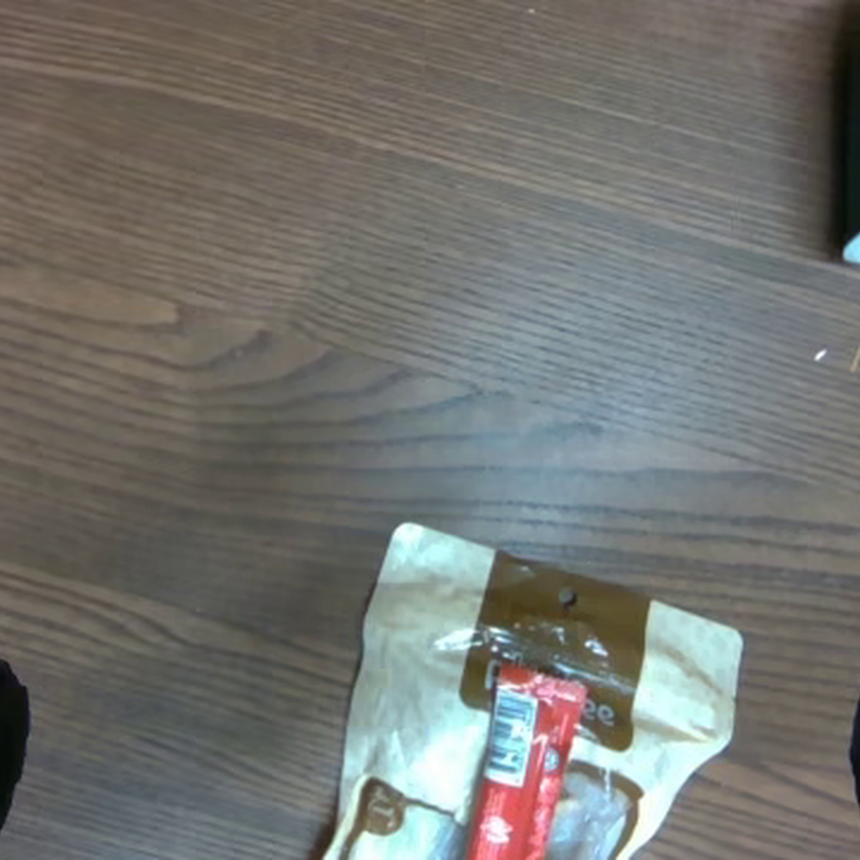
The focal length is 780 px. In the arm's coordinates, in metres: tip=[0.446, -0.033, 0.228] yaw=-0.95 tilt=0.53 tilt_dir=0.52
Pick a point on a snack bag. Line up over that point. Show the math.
Snack bag: pixel (476, 612)
Where the gripper would land: (395, 551)
Error right in the image ≈ 0.033 m
Error up in the image ≈ -0.024 m
Image right, in the arm's axes = (cos(yaw), sin(yaw)) = (cos(-0.95), sin(-0.95)) = (0.582, -0.813)
Image up, in the arm's axes = (-sin(yaw), cos(yaw)) = (0.813, 0.582)
Move = error right · image right + error up · image up = 0.033 · (0.582, -0.813) + (-0.024) · (0.813, 0.582) = (0.000, -0.041) m
Target = tip + move = (0.446, -0.033) + (0.000, -0.041) = (0.446, -0.074) m
Distance to move = √(0.000² + (-0.041)²) = 0.041 m
Lined up before moving (within 0.02 m)? 0.041 ≥ 0.02, so no
